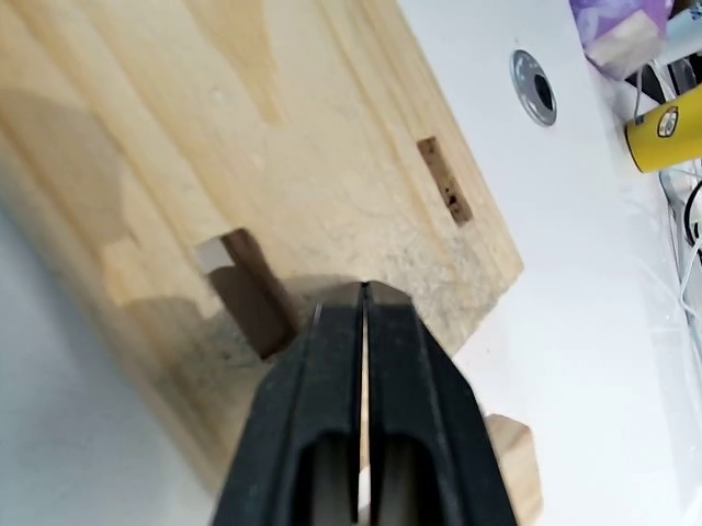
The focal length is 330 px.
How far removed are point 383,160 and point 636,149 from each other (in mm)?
445

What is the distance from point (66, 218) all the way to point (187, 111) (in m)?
0.04

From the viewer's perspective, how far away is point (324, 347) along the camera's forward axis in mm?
66

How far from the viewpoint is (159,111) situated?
0.288ft

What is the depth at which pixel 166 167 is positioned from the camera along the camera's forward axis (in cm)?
8.4

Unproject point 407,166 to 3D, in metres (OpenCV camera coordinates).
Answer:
(0.020, -0.044, 0.128)

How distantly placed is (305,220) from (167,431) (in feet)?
0.21

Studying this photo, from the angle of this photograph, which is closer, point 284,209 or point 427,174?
point 284,209

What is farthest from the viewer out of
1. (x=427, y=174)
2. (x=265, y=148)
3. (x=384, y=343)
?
(x=427, y=174)

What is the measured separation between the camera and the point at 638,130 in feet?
1.29

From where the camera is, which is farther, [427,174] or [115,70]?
[427,174]

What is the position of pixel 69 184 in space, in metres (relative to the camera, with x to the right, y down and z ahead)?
(-0.064, -0.021, 0.075)

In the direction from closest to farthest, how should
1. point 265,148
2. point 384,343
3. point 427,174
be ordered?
point 384,343 → point 265,148 → point 427,174

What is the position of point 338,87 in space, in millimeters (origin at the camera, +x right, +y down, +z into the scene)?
(-6, -67, 116)

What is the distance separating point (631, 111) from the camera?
389 millimetres

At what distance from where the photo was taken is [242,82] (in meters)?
0.10

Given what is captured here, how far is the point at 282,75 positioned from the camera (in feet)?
0.35

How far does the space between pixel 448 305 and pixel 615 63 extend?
455 mm

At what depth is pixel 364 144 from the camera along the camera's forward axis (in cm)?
11.9

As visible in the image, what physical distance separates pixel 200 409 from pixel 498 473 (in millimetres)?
65

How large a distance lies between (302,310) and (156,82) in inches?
2.81

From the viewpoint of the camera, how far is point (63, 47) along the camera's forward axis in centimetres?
7.7
